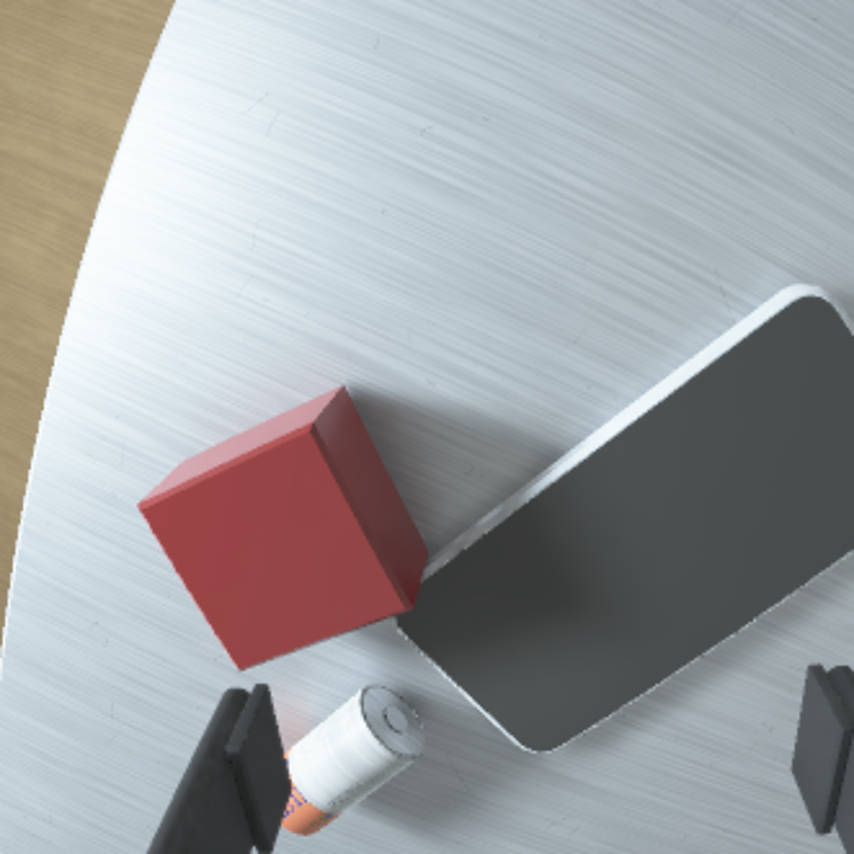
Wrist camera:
Q1. How much should the claw move across and up or down to aim at the battery?
A1. Left 5.1 cm; down 8.3 cm

Q2. How far sideways, vertically and forward or back is the surface at 514,442 from the tool tip?
A2. Left 0.4 cm; up 0.2 cm; forward 11.9 cm

Q3. The block, left of the hand or right of it?
A3. Left

Q4. The gripper needs to line up with the phone; what side-to-side move does that take?
A4. Right 3.8 cm

